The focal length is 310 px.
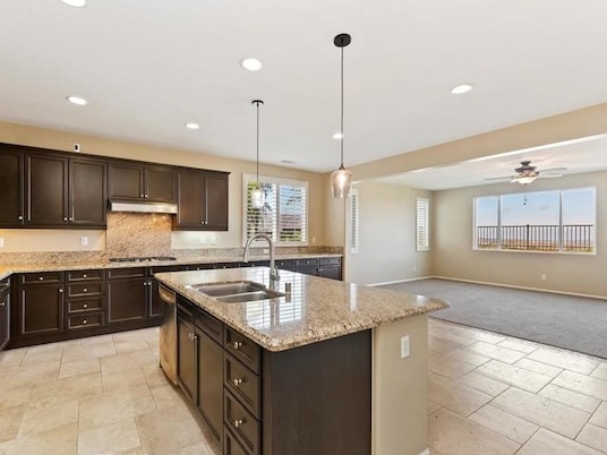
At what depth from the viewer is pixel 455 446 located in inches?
81.9

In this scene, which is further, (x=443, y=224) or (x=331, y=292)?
(x=443, y=224)

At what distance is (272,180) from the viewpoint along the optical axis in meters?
6.11

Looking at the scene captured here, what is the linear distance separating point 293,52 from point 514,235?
27.0 feet

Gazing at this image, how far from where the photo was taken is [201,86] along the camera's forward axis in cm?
287

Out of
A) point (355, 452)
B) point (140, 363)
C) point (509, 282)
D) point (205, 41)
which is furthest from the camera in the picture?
point (509, 282)

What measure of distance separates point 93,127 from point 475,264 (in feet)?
30.4

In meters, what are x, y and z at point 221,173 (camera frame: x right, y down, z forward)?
(-1.40, -0.90, 5.15)

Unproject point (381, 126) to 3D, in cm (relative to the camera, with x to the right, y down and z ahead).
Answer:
(96, -128, 404)

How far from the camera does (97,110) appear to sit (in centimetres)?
332

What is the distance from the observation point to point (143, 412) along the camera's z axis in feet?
7.42

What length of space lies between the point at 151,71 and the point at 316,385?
8.94 feet

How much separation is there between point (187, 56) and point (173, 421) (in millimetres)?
2757

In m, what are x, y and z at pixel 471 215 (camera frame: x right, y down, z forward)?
(4.62, -0.32, 9.02)

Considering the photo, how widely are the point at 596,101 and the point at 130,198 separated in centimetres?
554

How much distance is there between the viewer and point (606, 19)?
217 cm

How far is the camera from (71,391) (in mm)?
2512

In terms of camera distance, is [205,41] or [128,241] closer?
[205,41]

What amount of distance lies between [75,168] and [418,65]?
4.16 metres

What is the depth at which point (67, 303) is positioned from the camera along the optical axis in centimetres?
357

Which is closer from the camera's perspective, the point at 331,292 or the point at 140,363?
the point at 331,292

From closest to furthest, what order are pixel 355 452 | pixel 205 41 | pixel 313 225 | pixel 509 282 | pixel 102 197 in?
pixel 355 452 < pixel 205 41 < pixel 102 197 < pixel 313 225 < pixel 509 282

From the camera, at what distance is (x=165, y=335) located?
9.14ft
